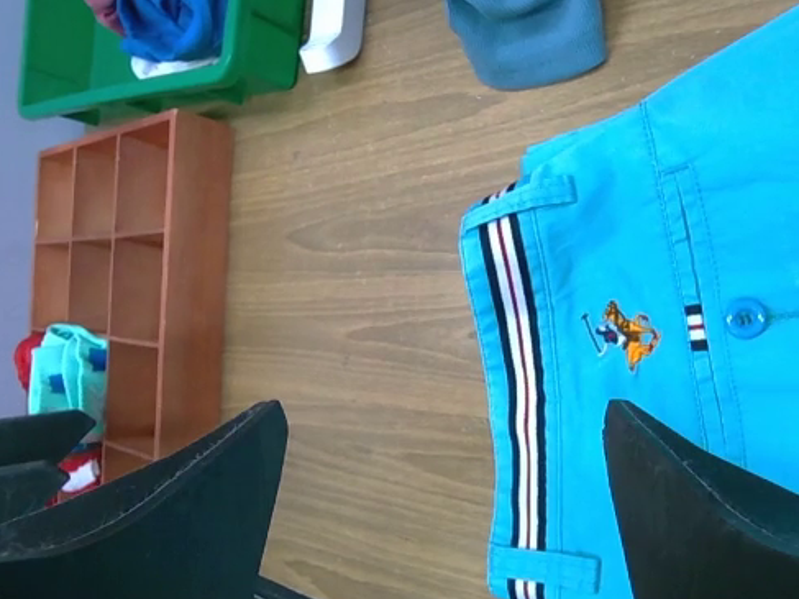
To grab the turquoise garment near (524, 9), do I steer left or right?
right

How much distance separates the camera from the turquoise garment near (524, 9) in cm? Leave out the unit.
30.5

